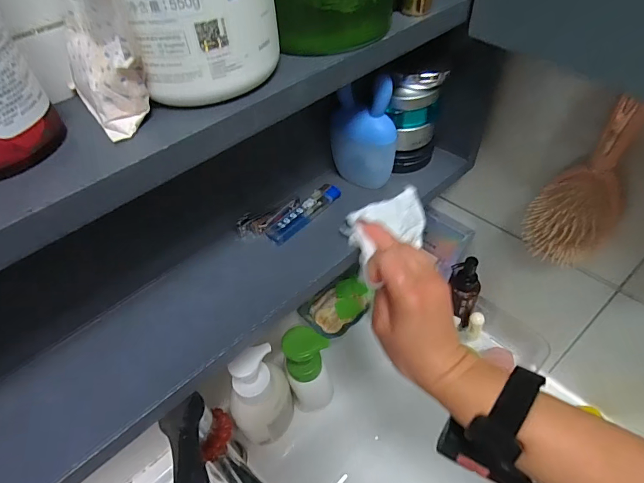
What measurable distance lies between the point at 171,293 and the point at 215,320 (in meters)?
0.05

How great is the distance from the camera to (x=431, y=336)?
0.31 metres

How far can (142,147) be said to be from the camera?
19.5 cm

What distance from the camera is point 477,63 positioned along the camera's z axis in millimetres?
384

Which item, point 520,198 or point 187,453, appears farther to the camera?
point 520,198

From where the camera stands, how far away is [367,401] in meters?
0.64

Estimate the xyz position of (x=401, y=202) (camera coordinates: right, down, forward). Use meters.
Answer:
(0.075, -0.037, 0.375)

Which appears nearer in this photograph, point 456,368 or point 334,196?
point 456,368

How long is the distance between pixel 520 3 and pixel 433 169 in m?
0.17

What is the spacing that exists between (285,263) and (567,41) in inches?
12.52

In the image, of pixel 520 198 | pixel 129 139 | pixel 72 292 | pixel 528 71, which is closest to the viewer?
pixel 129 139

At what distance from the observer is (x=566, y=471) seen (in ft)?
0.84

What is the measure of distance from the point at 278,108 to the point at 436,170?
0.23 meters

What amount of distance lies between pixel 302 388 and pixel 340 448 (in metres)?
0.17

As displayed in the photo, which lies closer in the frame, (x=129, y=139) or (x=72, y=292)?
(x=129, y=139)

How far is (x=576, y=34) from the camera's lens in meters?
0.34

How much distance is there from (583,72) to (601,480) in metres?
0.32

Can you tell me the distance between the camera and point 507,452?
282 millimetres

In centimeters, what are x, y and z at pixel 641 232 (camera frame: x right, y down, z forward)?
(30.7, -0.9, 38.8)

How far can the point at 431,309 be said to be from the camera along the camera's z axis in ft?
0.99

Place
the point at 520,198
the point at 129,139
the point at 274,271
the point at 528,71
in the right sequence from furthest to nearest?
1. the point at 520,198
2. the point at 528,71
3. the point at 274,271
4. the point at 129,139

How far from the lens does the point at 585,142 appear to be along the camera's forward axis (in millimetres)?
379

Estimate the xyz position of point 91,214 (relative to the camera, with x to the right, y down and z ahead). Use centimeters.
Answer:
(-10.8, -1.3, 17.8)
